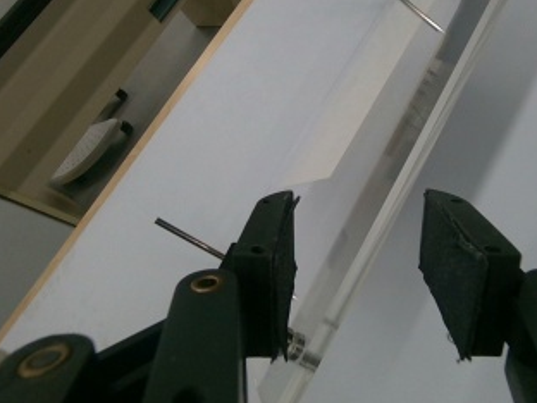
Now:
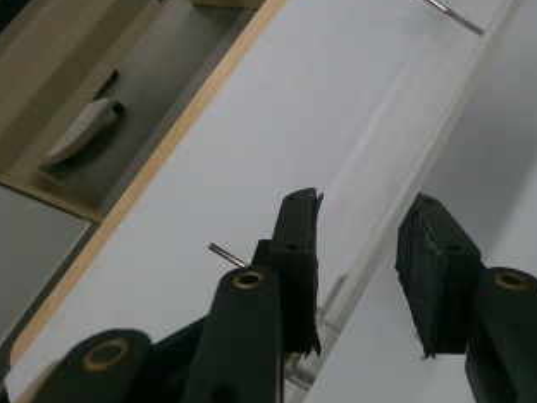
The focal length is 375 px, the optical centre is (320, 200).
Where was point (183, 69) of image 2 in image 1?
hidden
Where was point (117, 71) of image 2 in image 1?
[125, 91]
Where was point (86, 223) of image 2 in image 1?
hidden
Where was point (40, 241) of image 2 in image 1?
[49, 256]
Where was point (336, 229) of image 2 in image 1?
hidden
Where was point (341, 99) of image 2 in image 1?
[296, 81]
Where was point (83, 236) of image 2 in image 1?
hidden
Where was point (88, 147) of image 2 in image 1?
[98, 165]
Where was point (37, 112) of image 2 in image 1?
[44, 131]
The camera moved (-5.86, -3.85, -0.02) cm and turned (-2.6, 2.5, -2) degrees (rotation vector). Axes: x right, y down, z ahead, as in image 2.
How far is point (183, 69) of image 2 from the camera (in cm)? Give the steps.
Match in image 1: hidden, so can't triangulate
Depth ≈ 173.6 cm
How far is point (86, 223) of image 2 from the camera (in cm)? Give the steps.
Match in image 1: hidden, so can't triangulate
Depth ≈ 138.9 cm
